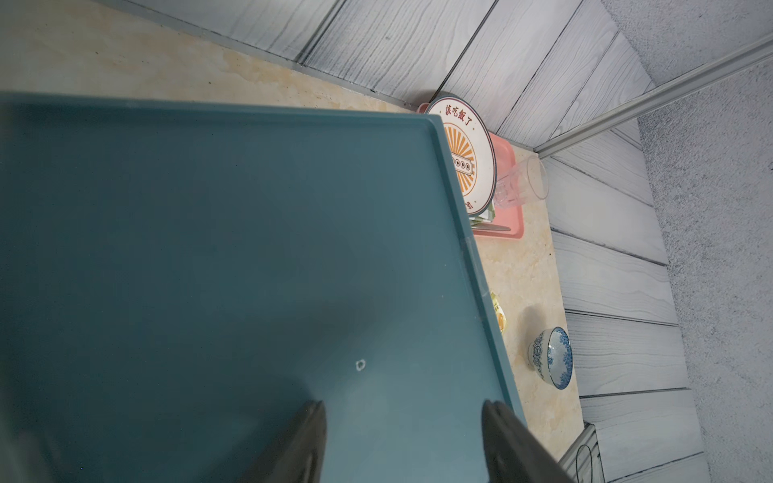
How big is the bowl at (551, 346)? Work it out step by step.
Physical span ≈ 11.4 cm
Edges: (547, 329), (554, 385)
Span in the image = √((554 − 547)² + (385 − 329)²) = 56 px
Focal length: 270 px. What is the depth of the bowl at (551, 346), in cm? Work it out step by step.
Depth = focal length × physical span ÷ span in the image = 270 × 11.4 ÷ 56 = 55.0 cm
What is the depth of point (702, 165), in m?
0.559
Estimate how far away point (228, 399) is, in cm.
8.7
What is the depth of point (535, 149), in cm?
75.7
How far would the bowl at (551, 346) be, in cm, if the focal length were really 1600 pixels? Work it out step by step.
Depth = focal length × physical span ÷ span in the image = 1600 × 11.4 ÷ 56 = 325.7 cm
